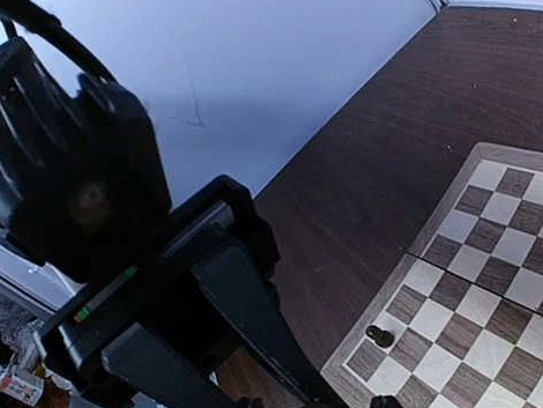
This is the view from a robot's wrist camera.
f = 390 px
What's the depth of the point at (247,161) in this frame?
=> 0.711 meters
Does the point at (355,106) appear closer to the camera than the point at (47,376) in this picture?
=> yes
Does the gap between the lens and the point at (347,52) exceed 0.4 meters?
=> yes
Give the depth of the point at (73,102) relative to the camera.
=> 0.063 meters
From this vantage point, how far off is the point at (344,88)?
=> 0.712 meters
Estimate the distance between the camera and the point at (196,365).
=> 0.156 meters
Tell me how far it is between the point at (73,102) and the point at (347,52).
=> 0.702 meters
Judging from the image, how far is the point at (355,106) from the point at (247,161)?
=> 0.216 meters
